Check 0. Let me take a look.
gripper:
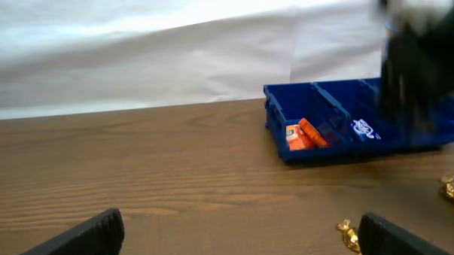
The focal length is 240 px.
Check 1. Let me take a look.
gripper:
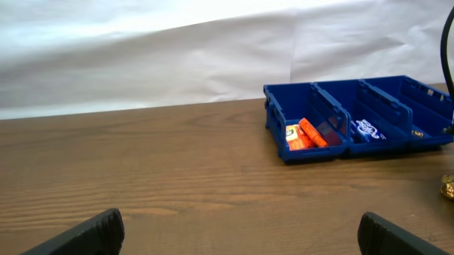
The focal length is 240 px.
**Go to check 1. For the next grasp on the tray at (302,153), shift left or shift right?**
right

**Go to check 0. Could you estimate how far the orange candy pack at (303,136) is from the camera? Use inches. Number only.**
16.0

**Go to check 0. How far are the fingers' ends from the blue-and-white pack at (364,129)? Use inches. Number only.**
15.5

